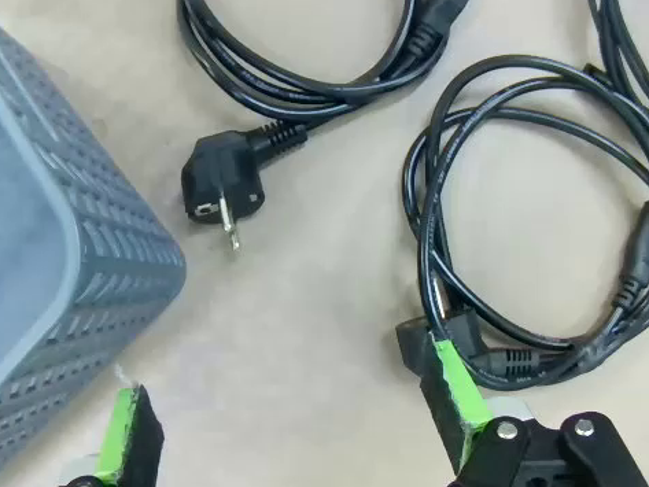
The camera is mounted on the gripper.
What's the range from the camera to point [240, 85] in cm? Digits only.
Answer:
24.4
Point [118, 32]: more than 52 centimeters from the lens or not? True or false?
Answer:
false
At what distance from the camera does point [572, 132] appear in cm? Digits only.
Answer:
23.3
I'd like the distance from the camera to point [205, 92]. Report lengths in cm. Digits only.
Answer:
25.0
